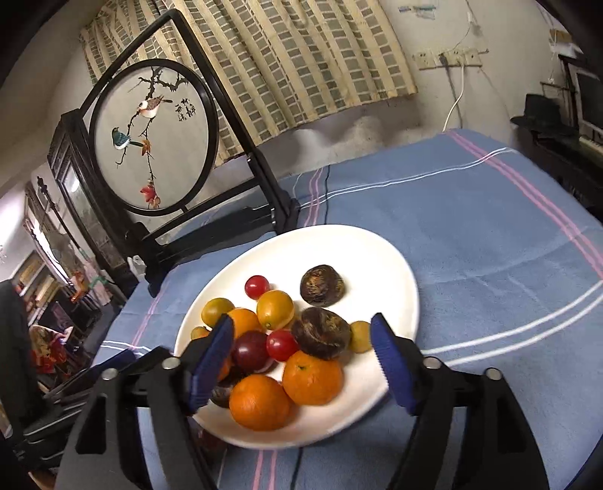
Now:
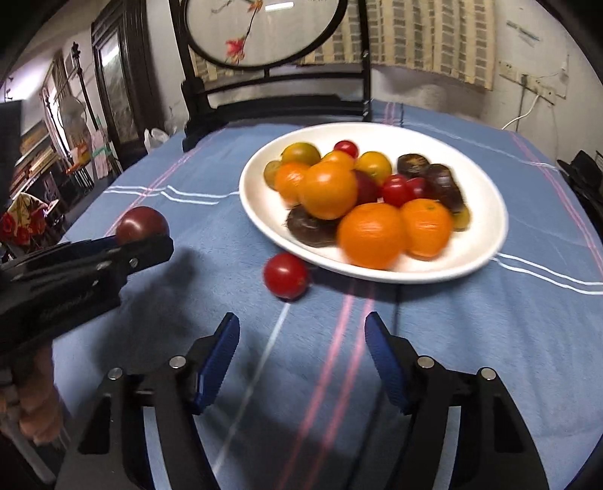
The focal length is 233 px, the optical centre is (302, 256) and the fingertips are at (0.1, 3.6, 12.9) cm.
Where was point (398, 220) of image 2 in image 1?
[273, 389]
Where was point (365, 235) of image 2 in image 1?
[244, 417]
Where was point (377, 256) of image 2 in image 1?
[266, 427]
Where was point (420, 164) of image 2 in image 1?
[318, 283]
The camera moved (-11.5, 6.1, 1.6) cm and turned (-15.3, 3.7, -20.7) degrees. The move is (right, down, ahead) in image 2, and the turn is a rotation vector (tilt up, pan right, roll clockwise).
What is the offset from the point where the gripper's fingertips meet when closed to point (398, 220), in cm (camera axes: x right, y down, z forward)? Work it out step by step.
Same point in image 1: (273, 389)
Lens distortion: too large to triangulate
Depth by eye ≈ 13.1 cm
Right of the camera ≈ 5.8 cm
Down from the camera ≈ -2.2 cm
From the fingertips = (right, down, depth) − fingertips = (5.8, -2.2, 13.1) − (0.1, 3.6, 12.9) = (5.7, -5.8, 0.2) cm
If I closed now, would that point be between the fingertips? no
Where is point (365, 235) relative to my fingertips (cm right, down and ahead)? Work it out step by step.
Same point in image 1: (244, 417)
Lens distortion: too large to triangulate
Depth by eye ≈ 13.1 cm
Right of the camera = (x − centre x) × depth ÷ focal length = (365 − 302) × 13.1 ÷ 233 = 3.5 cm
Down from the camera = (y − centre y) × depth ÷ focal length = (235 − 256) × 13.1 ÷ 233 = -1.2 cm
From the fingertips = (right, down, depth) − fingertips = (3.5, -1.2, 13.1) − (0.1, 3.6, 12.9) = (3.4, -4.8, 0.2) cm
If I closed now, would that point be between the fingertips? no
